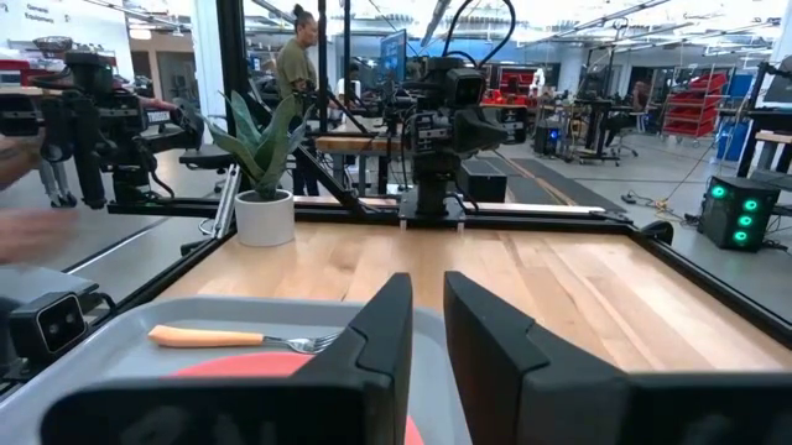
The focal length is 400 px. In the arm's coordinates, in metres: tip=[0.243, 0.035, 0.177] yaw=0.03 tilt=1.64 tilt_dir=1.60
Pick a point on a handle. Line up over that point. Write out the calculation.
Handle: at (175, 338)
Spot straight below the gripper: below the image
Error right in the image ≈ -0.224 m
Error up in the image ≈ 0.246 m
Image right, in the arm's axes = (cos(yaw), sin(yaw)) = (cos(0.03), sin(0.03)) = (1.000, 0.030)
Image up, in the arm's axes = (-sin(yaw), cos(yaw)) = (-0.030, 1.000)
Move = error right × image right + error up × image up = -0.224 × (1.000, 0.030) + 0.246 × (-0.030, 1.000) = (-0.231, 0.239) m
Goal = tip + move = (0.243, 0.035) + (-0.231, 0.239) = (0.012, 0.274) m
Distance to move = √((-0.231)² + 0.239²) = 0.332 m
Lined up before the move (within 0.02 m)? 0.332 ≥ 0.02, so no
